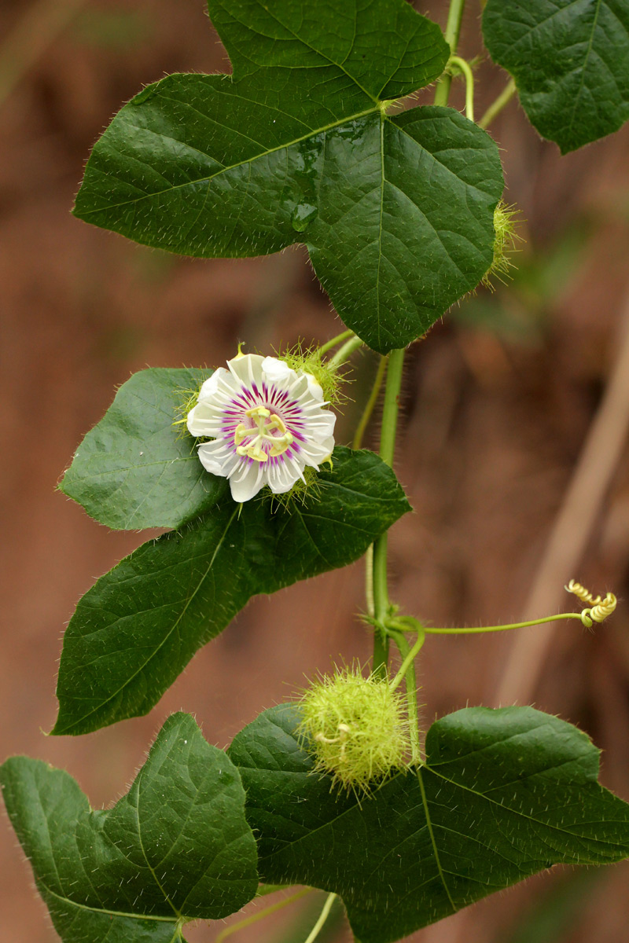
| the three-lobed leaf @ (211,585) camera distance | 35.1 centimeters |
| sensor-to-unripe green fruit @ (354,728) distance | 31.8 centimeters |
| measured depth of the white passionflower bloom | 33.4 centimeters |
